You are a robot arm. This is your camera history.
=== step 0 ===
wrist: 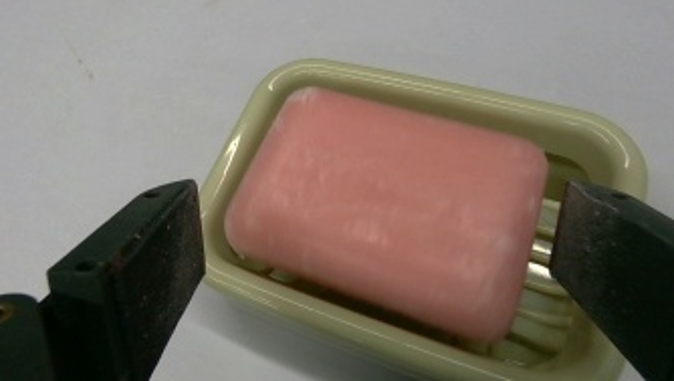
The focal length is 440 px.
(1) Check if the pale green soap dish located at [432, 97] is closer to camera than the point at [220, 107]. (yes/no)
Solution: yes
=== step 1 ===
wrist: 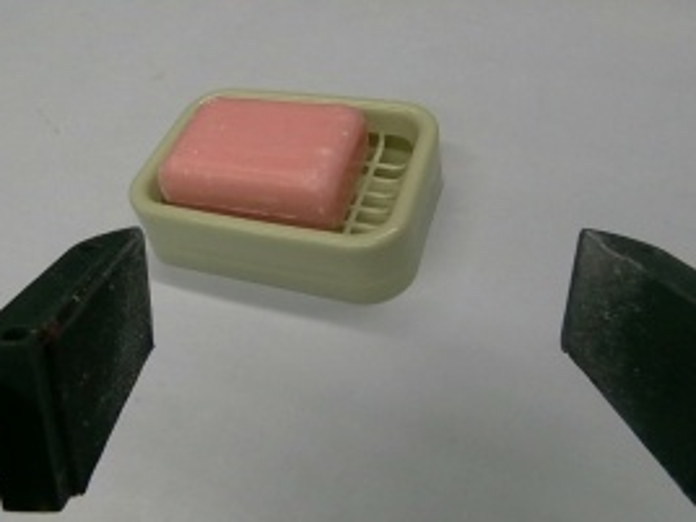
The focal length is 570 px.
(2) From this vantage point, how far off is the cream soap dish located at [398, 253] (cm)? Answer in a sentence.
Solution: Along the camera's viewing axis, the cream soap dish located at [398, 253] is 20.9 cm out.
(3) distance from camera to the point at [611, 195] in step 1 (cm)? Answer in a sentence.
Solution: From the lens, the point at [611, 195] in step 1 is about 24.1 cm away.
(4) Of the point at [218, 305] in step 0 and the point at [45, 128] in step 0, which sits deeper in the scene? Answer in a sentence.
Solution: As for the point at [218, 305] in step 0 and the point at [45, 128] in step 0, the farther away is the point at [45, 128] in step 0.
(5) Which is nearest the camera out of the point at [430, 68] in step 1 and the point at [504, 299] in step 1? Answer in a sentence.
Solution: When the point at [430, 68] in step 1 and the point at [504, 299] in step 1 are compared by distance to the camera, the closer is the point at [504, 299] in step 1.
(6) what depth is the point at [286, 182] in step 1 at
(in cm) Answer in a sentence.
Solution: From the lens, the point at [286, 182] in step 1 is about 20.9 cm away.
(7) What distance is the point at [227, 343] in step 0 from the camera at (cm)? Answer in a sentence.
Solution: From where the picture was taken, the point at [227, 343] in step 0 is about 14.8 cm away.
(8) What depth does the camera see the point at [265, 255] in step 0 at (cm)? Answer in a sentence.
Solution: Relative to the camera, the point at [265, 255] in step 0 sits at a depth of 11.8 cm.
